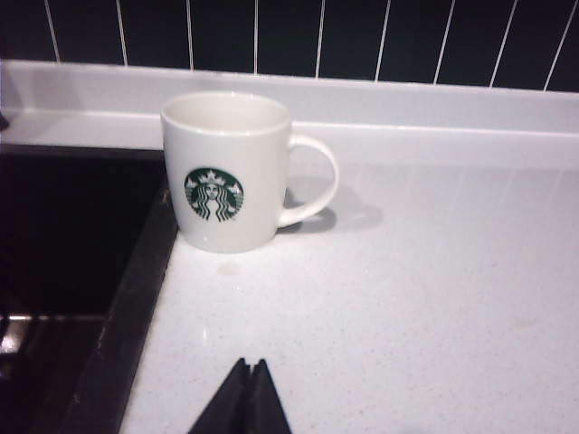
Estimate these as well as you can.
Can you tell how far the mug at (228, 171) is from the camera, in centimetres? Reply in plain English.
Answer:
From where the picture was taken, the mug at (228, 171) is about 26 centimetres away.
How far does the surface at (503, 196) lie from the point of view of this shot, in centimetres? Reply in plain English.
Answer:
The scene depth at the surface at (503, 196) is 40 centimetres.
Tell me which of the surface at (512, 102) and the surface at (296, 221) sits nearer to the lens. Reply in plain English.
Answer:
The nearer to the camera, of the surface at (512, 102) and the surface at (296, 221), is the surface at (296, 221).
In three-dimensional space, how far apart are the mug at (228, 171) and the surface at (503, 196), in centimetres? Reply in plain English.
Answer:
Measured point to point, the mug at (228, 171) and the surface at (503, 196) are 29 centimetres apart.
